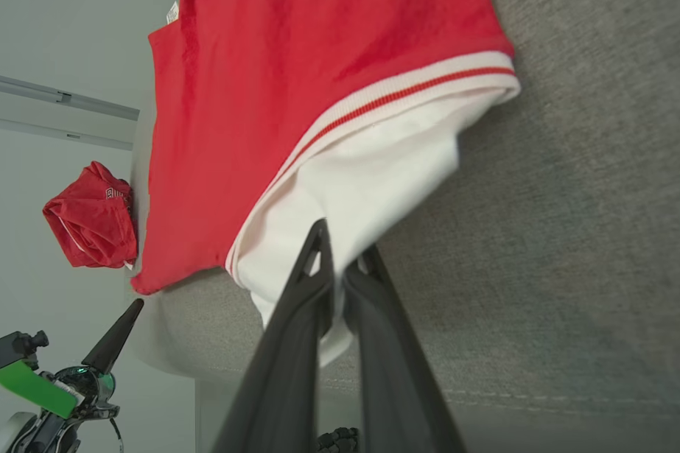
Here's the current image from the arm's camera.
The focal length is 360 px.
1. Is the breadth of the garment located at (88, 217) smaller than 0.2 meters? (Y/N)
Y.
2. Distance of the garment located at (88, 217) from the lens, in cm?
Looks like 46.2 centimeters.
